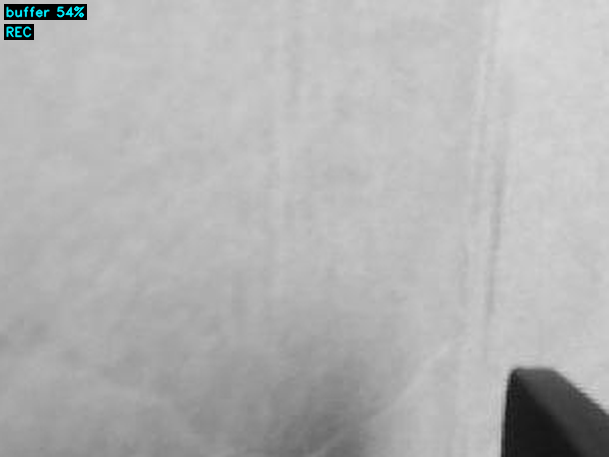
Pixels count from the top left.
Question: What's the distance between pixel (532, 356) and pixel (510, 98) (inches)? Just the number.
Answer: 1.9

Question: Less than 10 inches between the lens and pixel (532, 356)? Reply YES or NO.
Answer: YES

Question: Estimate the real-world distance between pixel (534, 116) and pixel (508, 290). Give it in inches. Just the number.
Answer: 1.2

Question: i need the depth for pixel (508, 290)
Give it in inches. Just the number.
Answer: 6.6

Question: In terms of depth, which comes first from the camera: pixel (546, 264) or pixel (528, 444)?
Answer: pixel (528, 444)

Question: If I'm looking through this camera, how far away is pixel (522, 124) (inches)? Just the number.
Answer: 6.3

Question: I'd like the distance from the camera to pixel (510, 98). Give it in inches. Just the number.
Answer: 6.2

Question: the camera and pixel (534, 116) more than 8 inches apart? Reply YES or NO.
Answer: NO

